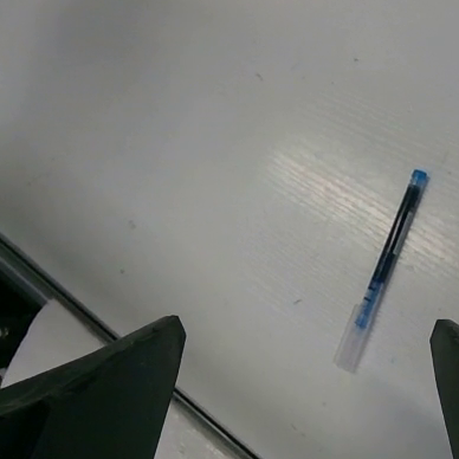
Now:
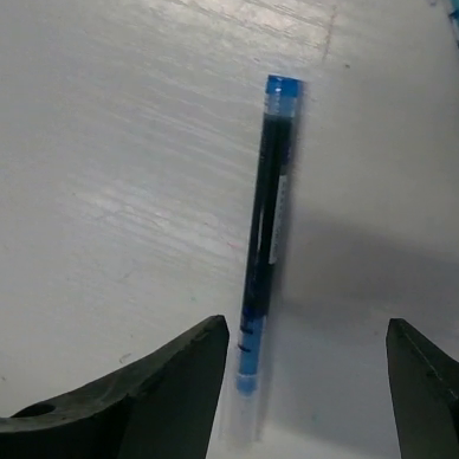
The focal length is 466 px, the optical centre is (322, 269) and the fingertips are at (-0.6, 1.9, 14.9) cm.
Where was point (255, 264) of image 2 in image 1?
[387, 251]
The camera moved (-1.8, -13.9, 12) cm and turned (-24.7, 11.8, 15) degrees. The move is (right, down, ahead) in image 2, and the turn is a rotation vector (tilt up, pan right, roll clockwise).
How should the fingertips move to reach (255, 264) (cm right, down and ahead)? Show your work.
Match in image 1: (387, 251)
Lens distortion: small
Corrected for the turn = (387, 251) rotated by (24.7, -11.8, -15) degrees = (256, 29)
Parallax in y = 29 - 264 = -235 px
Pixels from centre = 29 - 269 = -240 px
Depth = (focal length * move down - pixels from centre * move ahead) / parallax = (466 * (-13.9) - (-240) * 12) / (-235) = (-6477.4 - (-2880)) / (-235) = -3597.4 / (-235) = 15.3 cm
Right of the camera = (x - centre x) * depth / focal length = (255 - 322) * 15.3 / 466 = -2.2 cm
Down from the camera = (y - centre y) * depth / focal length = (264 - 269) * 15.3 / 466 = -0.2 cm
Offset = (right, down, depth) - fingertips = (-2.2, -0.2, 15.3) - (-0.6, 1.9, 14.9) = (-1.6, -2.1, 0.4) cm
Between the fingers? no
